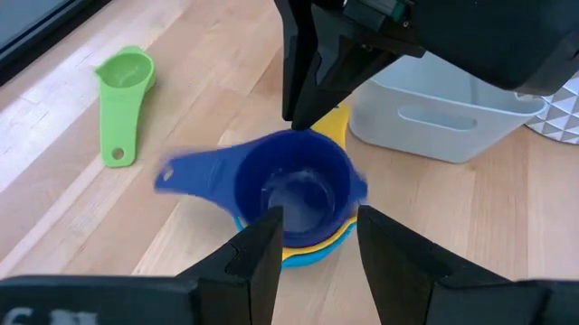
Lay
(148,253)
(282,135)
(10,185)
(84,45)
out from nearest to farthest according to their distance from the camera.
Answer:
(282,135) → (148,253) → (10,185) → (84,45)

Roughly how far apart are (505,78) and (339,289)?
18.1 centimetres

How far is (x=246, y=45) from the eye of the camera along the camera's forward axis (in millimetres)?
349

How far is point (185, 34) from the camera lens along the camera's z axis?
35.5cm

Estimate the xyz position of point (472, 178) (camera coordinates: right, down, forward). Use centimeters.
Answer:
(16.7, 1.2, 26.9)

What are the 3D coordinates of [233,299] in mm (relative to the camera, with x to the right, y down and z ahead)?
(-10, 22, 48)

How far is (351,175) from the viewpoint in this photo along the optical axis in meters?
0.185

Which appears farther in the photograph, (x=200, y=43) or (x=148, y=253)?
(x=200, y=43)

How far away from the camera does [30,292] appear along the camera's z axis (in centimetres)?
3.5

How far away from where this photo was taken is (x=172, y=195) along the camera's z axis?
0.249 meters

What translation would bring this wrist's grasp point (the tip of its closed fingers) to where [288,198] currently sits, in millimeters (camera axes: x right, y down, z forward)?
(-13, 4, 101)

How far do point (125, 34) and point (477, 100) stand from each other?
40.8 centimetres

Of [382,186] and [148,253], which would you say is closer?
[148,253]

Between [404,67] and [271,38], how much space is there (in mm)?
162

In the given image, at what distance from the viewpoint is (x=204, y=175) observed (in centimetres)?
18.6

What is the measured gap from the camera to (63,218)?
23.5cm

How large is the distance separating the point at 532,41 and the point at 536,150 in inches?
11.05

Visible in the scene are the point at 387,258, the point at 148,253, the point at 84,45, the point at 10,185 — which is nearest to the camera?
the point at 387,258

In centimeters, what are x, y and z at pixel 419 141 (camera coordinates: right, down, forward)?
(11.2, -2.1, 25.8)

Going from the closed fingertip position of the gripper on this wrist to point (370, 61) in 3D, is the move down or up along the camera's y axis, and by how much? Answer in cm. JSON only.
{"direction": "up", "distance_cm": 7.3}

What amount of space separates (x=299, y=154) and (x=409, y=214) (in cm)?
11.5

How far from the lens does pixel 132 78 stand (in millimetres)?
303

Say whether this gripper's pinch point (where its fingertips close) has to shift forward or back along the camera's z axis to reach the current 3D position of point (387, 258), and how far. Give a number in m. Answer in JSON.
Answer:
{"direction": "back", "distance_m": 0.031}

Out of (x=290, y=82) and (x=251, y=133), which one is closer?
(x=290, y=82)

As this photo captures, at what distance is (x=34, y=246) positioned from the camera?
223 millimetres

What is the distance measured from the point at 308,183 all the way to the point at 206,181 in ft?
0.232

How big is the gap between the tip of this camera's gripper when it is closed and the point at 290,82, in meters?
0.094
